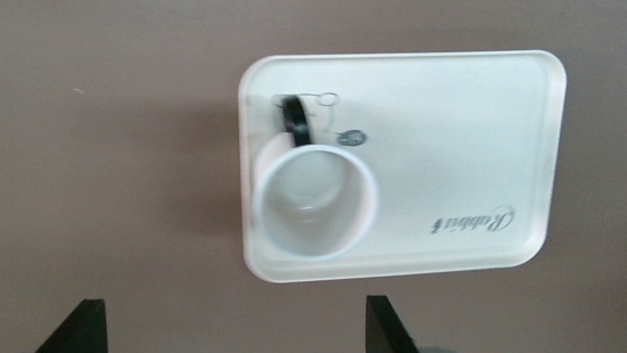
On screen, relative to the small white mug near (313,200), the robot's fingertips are lower.
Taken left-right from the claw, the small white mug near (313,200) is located 5 cm right.
